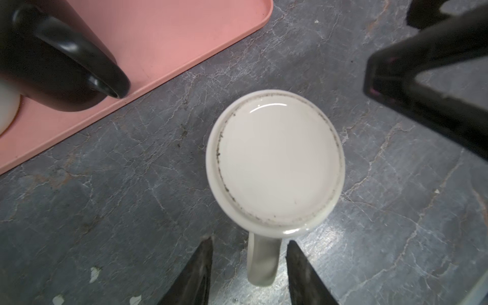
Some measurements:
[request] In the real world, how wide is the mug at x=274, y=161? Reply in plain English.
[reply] The estimated width of the mug at x=274, y=161 is 2.9 inches.
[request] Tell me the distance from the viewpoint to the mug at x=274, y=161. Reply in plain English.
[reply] From where the picture was taken, the mug at x=274, y=161 is about 3.6 inches away.
